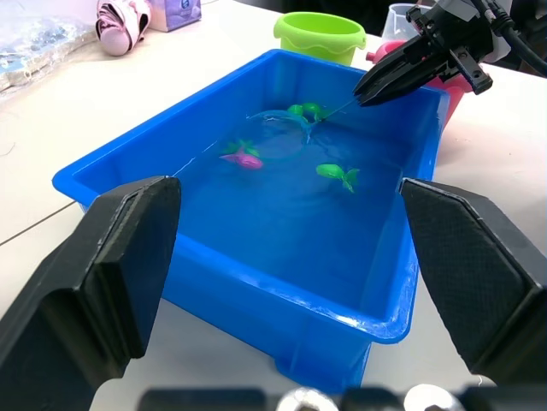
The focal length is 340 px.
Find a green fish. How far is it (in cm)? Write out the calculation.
Position in the image: (326, 170)
Endpoints: (317, 173), (356, 181)
Size in pixels = sqrt((356 - 317)**2 + (181 - 173)**2) = 40 px
Physical size ~ 3.4 cm
Depth = focal length * physical size / size in pixels = 340 * 3.4 / 40 = 28.9 cm
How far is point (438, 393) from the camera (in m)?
0.05
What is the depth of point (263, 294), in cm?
12.5
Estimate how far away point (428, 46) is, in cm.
25.4
